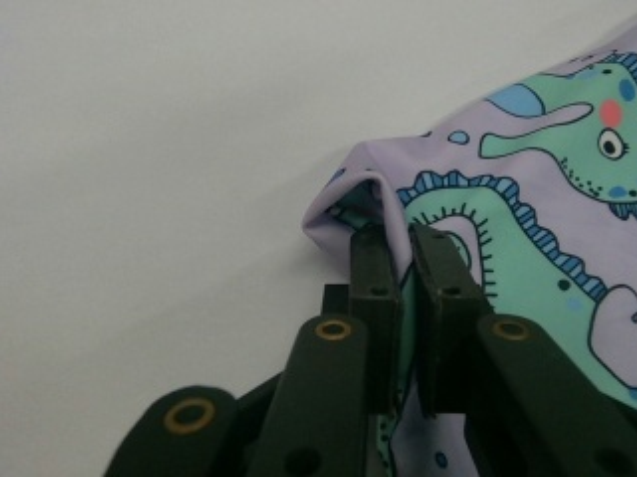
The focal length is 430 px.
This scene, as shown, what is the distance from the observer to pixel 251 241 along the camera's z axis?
117 mm

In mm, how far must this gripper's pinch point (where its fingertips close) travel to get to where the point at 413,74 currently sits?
75

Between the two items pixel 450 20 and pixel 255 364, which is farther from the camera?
pixel 450 20

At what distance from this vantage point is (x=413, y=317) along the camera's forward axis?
3.32 inches

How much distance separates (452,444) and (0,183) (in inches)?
5.10

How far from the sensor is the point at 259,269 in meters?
0.113

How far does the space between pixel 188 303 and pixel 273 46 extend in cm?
9.4

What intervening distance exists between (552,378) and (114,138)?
127 millimetres

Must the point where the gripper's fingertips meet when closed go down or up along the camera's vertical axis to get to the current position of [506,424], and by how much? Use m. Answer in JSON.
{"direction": "down", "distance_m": 0.018}

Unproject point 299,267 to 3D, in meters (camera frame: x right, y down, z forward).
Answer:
(-0.005, 0.007, 0.111)

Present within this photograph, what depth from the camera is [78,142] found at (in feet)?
0.423

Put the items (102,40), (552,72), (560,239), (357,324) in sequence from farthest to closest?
1. (102,40)
2. (552,72)
3. (560,239)
4. (357,324)

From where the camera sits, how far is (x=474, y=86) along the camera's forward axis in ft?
0.482

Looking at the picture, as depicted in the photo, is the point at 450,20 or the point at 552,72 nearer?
the point at 552,72

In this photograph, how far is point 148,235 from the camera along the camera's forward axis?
0.116m

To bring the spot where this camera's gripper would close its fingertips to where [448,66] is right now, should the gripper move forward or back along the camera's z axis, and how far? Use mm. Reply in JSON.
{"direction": "forward", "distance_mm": 38}

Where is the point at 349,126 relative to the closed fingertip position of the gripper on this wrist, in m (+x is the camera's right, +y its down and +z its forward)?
(-0.009, -0.043, 0.024)

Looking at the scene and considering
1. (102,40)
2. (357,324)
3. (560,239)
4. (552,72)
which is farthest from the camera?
(102,40)

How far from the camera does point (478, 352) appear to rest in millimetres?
68

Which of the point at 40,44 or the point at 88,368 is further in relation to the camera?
the point at 40,44

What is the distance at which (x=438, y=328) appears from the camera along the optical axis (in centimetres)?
7.2

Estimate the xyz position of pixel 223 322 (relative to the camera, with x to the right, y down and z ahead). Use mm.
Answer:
(-23, 20, 106)

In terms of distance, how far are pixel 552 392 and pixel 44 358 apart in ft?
0.340

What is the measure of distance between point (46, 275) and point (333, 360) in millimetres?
83

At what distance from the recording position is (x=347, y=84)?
0.144 metres

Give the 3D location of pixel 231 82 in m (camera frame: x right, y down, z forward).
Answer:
(-0.028, -0.051, 0.142)
